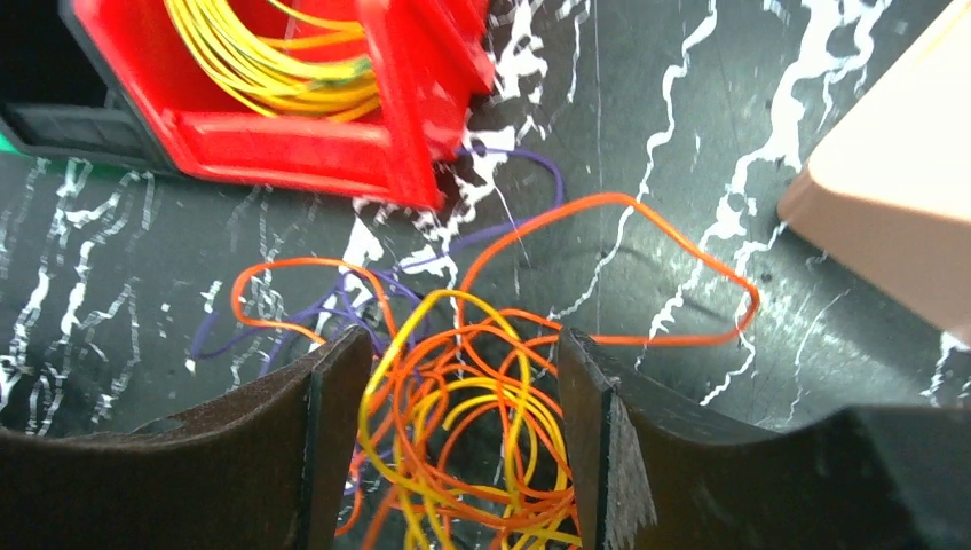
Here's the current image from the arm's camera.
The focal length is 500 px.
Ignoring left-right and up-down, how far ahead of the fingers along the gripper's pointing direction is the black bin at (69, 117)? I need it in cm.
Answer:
11.6cm
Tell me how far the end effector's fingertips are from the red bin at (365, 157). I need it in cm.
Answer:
6.7cm
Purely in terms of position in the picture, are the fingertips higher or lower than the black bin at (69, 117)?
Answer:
lower
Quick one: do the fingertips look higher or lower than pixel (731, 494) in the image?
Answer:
higher
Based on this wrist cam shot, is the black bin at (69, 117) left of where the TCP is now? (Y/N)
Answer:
Y
